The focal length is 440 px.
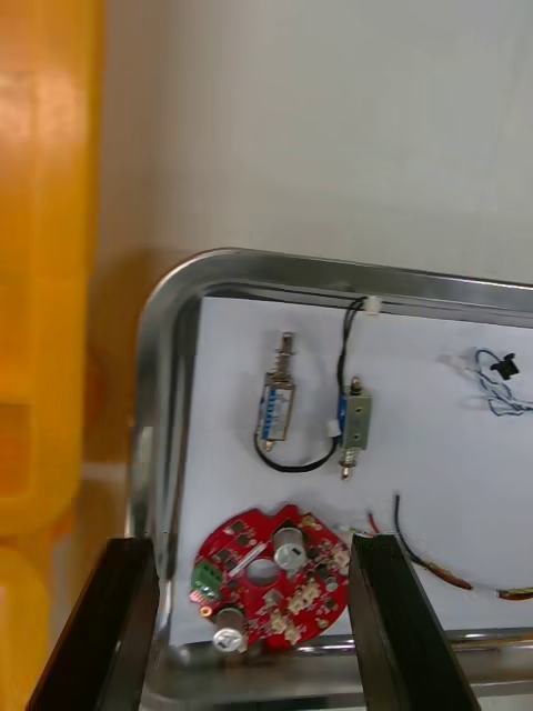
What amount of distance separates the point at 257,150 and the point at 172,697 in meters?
0.29

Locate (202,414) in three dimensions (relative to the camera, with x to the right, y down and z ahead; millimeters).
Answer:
(-27, 35, 221)

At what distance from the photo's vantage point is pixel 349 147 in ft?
0.65

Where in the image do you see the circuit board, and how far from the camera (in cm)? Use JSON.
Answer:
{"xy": [272, 577], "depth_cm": 25.0}

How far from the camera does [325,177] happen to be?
0.20 metres

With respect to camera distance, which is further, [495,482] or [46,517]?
[495,482]

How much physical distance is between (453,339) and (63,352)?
0.628 feet

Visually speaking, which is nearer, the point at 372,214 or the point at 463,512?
the point at 372,214

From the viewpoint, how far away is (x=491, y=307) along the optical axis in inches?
7.80

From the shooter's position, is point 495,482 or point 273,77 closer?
point 273,77

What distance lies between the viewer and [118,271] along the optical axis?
0.649 ft

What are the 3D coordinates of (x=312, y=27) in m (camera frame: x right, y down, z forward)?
(0.024, -0.134, 0.182)

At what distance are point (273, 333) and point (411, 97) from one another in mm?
125

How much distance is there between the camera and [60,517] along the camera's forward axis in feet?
0.51

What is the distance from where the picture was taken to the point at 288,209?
0.20m

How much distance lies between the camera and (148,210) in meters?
0.19

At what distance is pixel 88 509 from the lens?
0.746ft

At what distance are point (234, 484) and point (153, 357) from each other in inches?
3.73
